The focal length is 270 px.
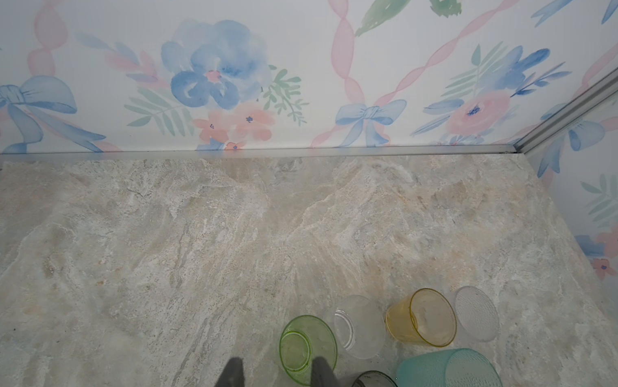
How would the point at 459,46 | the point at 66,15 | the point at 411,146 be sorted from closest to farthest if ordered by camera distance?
1. the point at 66,15
2. the point at 459,46
3. the point at 411,146

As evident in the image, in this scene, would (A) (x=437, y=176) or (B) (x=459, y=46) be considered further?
(A) (x=437, y=176)

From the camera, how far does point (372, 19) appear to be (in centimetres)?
41.2

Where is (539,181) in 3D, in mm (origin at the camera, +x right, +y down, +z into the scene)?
(554, -23, 732)

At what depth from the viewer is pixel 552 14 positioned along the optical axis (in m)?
0.501

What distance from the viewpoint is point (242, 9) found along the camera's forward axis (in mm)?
348

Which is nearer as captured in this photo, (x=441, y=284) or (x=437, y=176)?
(x=441, y=284)

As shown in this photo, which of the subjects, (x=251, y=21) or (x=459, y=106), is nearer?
(x=251, y=21)

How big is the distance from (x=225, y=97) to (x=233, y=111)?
0.092ft

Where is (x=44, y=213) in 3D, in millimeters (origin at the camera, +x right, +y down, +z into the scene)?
(-390, 27, 362)

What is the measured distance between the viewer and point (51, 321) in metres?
0.308

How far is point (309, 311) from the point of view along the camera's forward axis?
16.38 inches

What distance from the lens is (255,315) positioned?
0.388 metres

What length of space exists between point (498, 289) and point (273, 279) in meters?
0.428

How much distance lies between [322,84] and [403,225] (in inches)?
11.32

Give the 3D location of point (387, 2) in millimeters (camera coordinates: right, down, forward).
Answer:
(102, -239, 399)

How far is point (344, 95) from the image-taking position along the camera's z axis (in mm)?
508

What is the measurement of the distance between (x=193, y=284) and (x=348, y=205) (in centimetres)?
30.4

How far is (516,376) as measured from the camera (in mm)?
471

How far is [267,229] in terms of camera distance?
0.458m

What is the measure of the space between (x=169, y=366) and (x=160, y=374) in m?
0.013

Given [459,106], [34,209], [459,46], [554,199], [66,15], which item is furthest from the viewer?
[554,199]

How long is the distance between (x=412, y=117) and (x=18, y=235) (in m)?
0.705
